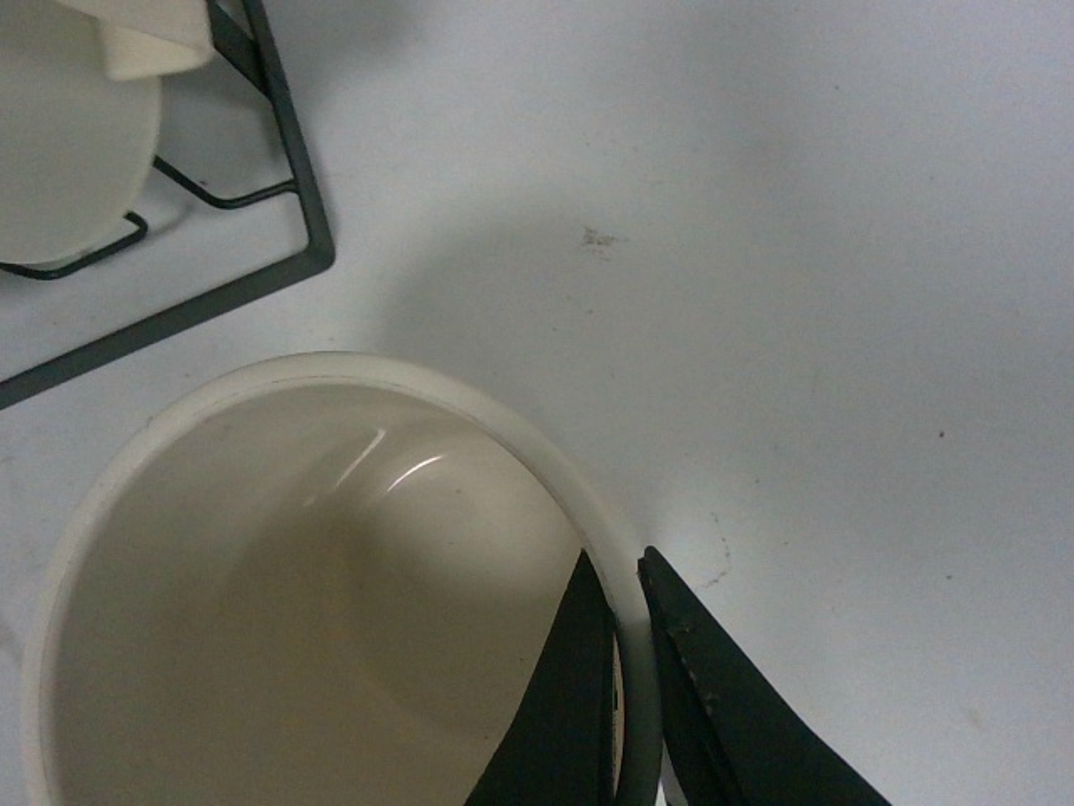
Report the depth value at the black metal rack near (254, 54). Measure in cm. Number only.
20.8
